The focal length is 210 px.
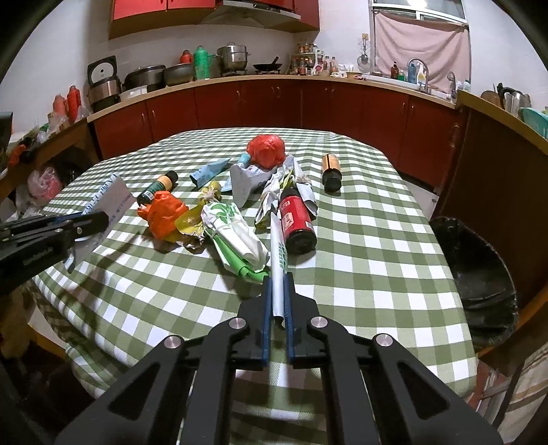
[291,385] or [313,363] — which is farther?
[291,385]

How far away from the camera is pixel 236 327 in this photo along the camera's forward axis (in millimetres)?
74

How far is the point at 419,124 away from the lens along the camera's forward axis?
118.1cm

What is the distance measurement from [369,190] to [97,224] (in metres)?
0.290

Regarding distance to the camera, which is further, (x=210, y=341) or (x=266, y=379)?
(x=266, y=379)

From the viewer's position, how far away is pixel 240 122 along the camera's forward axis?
1497 millimetres

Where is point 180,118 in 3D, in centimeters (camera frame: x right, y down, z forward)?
(-64.4, -74.4, 114.8)

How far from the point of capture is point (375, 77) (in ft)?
5.115

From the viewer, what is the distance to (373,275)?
14.4 centimetres

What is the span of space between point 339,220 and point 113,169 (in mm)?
521

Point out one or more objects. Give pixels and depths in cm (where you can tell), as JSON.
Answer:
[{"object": "black-lined bin", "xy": [480, 274]}, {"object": "red bag", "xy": [266, 147], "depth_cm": 25.2}, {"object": "white-green wrapper", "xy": [233, 229], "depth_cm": 15.1}, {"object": "orange bag", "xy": [161, 212], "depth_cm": 16.6}, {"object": "red can", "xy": [296, 219], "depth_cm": 16.1}, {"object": "amber bottle", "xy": [331, 171], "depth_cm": 23.4}]

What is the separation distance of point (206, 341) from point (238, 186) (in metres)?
0.164

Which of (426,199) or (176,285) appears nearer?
(176,285)

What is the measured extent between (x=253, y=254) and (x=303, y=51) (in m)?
2.695

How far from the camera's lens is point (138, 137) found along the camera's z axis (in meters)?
1.002

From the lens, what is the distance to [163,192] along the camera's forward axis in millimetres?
182

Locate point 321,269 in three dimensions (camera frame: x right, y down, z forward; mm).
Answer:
(32, 28, 150)

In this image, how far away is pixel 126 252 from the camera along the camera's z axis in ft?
0.570
